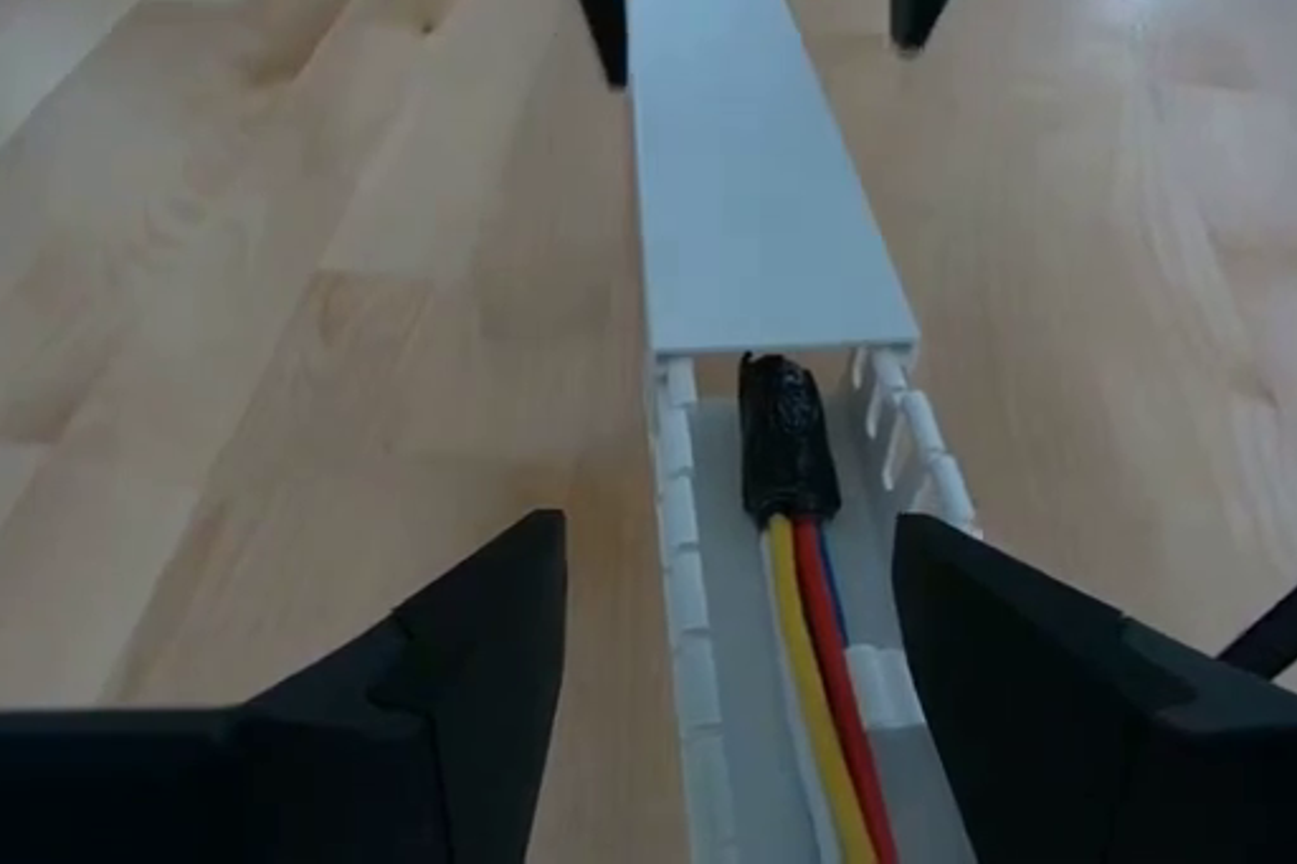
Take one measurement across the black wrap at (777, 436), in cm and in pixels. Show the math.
True size ≈ 1.7 cm
Edges: (743, 438), (824, 435)
Apparent size = √((824 − 743)² + (438 − 435)²) = 81 px
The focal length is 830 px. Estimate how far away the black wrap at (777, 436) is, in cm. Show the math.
Distance from the camera = focal length × true size ÷ apparent size = 830 × 1.7 ÷ 81 = 17.4 cm
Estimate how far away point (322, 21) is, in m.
0.32
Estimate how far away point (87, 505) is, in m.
0.19
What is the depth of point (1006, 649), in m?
0.08
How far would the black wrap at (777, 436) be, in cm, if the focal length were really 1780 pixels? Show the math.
Distance from the camera = focal length × true size ÷ apparent size = 1780 × 1.7 ÷ 81 = 37.4 cm
